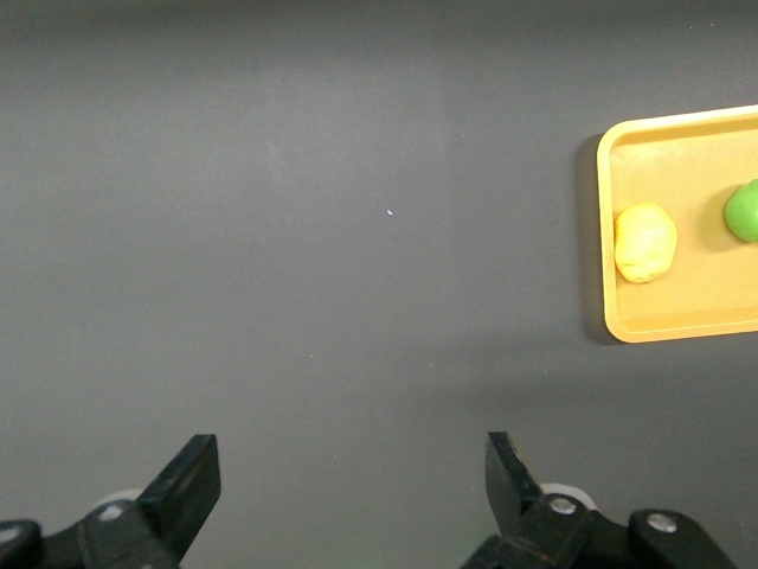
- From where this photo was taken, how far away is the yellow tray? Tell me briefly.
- 552 millimetres or so.
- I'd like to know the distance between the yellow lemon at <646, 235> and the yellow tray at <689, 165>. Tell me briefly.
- About 119 millimetres apart.
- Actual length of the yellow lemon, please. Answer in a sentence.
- It comes to about 91 millimetres.
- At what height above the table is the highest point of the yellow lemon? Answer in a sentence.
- It reaches 54 millimetres.
